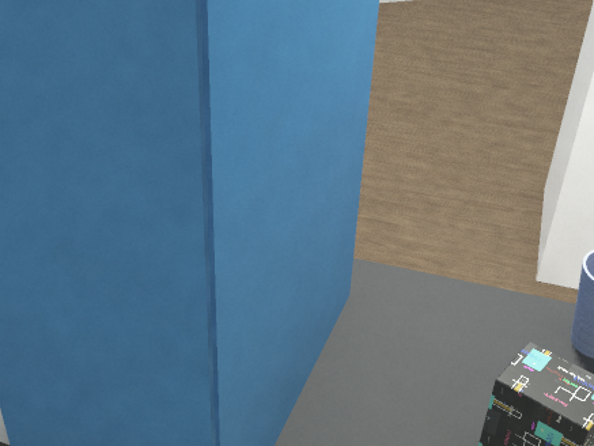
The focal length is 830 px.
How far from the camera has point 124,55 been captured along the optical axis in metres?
0.432

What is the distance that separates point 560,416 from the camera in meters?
0.651

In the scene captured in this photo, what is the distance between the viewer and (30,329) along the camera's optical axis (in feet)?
1.953

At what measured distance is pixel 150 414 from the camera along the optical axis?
1.967 feet

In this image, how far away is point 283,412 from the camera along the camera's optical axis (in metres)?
0.769

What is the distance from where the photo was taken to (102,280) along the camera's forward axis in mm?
537

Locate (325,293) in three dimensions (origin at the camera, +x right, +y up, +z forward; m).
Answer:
(0.028, -0.070, 0.820)

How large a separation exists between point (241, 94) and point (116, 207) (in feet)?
0.335

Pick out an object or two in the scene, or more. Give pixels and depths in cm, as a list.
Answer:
- box (541,430): 67.1 cm

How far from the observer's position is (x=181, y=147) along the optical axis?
1.483 ft

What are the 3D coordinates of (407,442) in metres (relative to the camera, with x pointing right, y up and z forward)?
(0.104, -0.207, 0.776)

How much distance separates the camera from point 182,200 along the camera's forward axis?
1.552 feet
